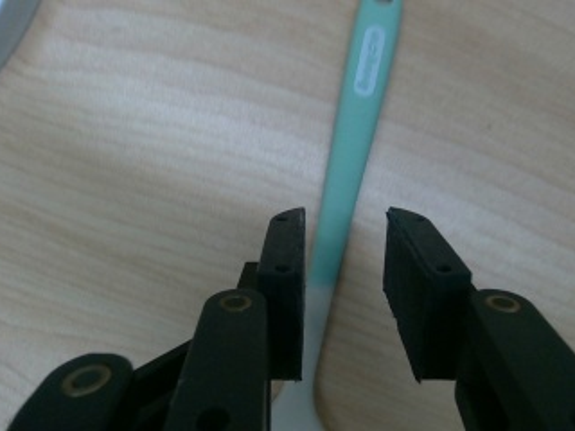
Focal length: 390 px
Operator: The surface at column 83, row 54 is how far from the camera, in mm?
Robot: Around 142 mm.
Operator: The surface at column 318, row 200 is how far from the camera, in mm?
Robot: Around 137 mm.
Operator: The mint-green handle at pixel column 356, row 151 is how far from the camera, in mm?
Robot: Around 133 mm.
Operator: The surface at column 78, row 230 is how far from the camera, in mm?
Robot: Around 141 mm.
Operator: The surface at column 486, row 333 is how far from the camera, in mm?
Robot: Around 60 mm.
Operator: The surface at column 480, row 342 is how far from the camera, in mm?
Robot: Around 62 mm.
